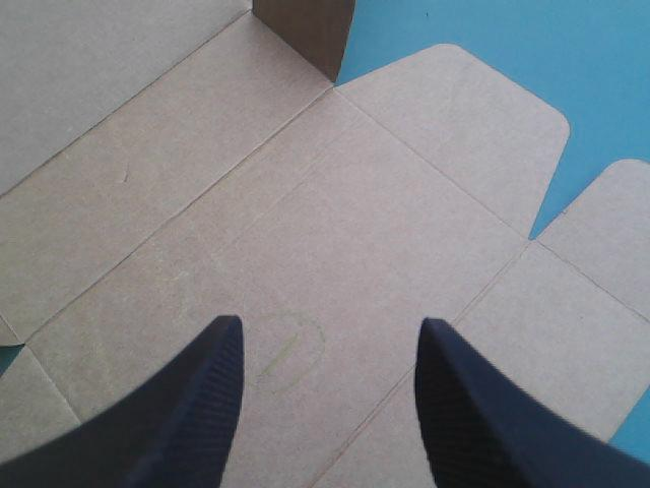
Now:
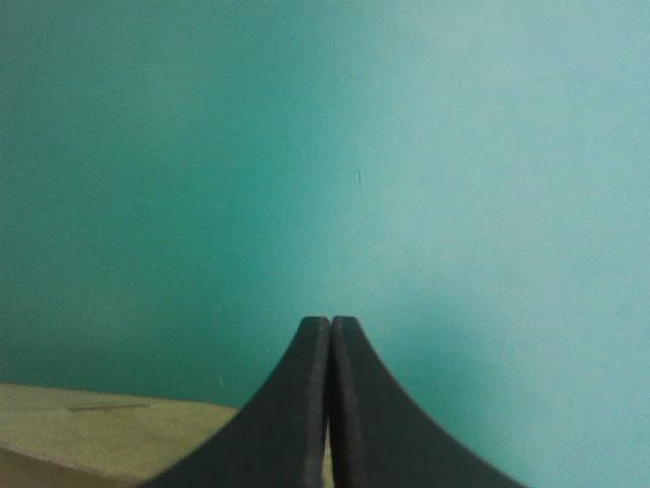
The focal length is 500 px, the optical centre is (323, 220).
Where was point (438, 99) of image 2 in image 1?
out of view
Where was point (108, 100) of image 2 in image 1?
out of view
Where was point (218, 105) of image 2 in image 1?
out of view
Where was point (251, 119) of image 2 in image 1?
out of view
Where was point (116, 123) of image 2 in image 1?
out of view
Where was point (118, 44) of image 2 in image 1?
out of view
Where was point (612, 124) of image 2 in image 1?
out of view
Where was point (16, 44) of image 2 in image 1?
out of view
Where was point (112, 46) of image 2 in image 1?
out of view
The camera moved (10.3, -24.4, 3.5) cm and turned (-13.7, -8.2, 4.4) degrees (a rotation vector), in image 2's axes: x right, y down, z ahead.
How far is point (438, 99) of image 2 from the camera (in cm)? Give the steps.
In image 1: out of view, so can't triangulate
Depth ≈ 32.0 cm
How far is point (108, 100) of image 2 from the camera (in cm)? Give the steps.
In image 1: out of view, so can't triangulate
Depth ≈ 37.3 cm
